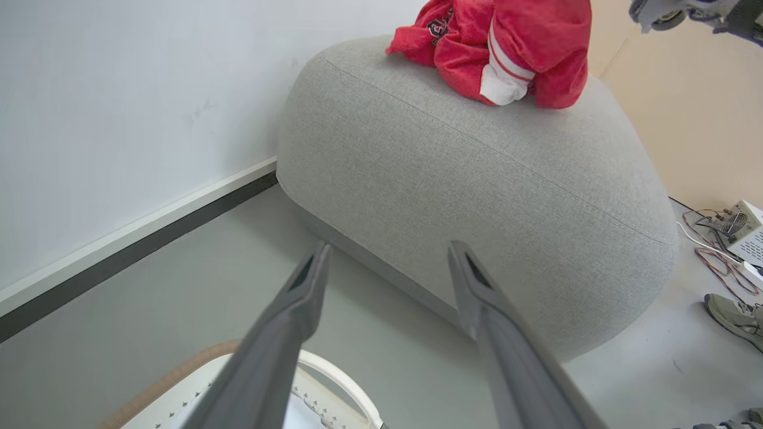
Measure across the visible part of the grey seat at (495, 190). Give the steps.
Physical span ≈ 51.8 cm
Opposite edges: (282, 118), (675, 251)
Apparent span = √((675 − 282)² + (251 − 118)²) = 415 px
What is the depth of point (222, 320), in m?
0.417
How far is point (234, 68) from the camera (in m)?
0.416
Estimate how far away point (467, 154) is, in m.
0.329
